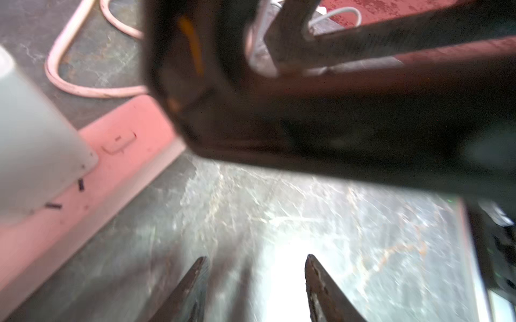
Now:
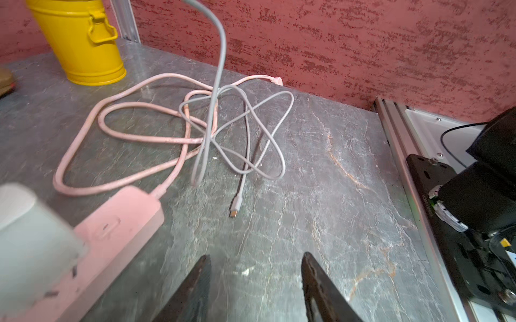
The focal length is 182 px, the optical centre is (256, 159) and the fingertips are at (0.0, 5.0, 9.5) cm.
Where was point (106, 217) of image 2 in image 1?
[118, 128]
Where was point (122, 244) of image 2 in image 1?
[139, 163]
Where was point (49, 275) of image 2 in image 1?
[48, 183]
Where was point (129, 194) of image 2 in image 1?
[147, 106]
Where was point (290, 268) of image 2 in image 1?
[322, 227]
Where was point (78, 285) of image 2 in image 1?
[87, 201]
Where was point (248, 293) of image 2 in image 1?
[276, 243]
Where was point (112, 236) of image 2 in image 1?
[127, 152]
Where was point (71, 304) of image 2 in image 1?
[79, 221]
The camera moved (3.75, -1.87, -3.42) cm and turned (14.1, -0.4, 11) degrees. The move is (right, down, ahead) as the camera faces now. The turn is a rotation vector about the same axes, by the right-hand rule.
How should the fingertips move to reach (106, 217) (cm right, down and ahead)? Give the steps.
In image 1: (118, 128)
Lens distortion: small, but non-square pixels can throw off triangulation
Estimated depth: about 15.5 cm
Right of the camera: about -12.8 cm
Down from the camera: about 4.7 cm
Offset = (right, down, depth) - fingertips = (-12.8, 4.7, 15.5) - (0.0, 5.0, 9.5) = (-12.8, -0.3, 6.0) cm
Between the fingers? no
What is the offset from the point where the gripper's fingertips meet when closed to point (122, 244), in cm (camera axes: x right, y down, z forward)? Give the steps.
In image 1: (139, 163)
Lens distortion: small
Without the rotation = (139, 163) rotated by (-14.1, 0.4, -11) degrees = (142, 232)
Disparity in x = 142 - 122 = 20 px
Pixels from centre = 142 - 256 = -114 px
Depth = (focal length * move right - pixels from centre * move ahead) / disparity = (182 * 3.75 - (-114) * (-3.42)) / 20 = (682.5 - 389.88) / 20 = 292.62 / 20 = 14.6 cm
Right of the camera: about -10.7 cm
Down from the camera: about 6.4 cm
Offset = (right, down, depth) - fingertips = (-10.7, 6.4, 14.6) - (0.0, 5.0, 9.5) = (-10.7, 1.4, 5.1) cm
Between the fingers? no
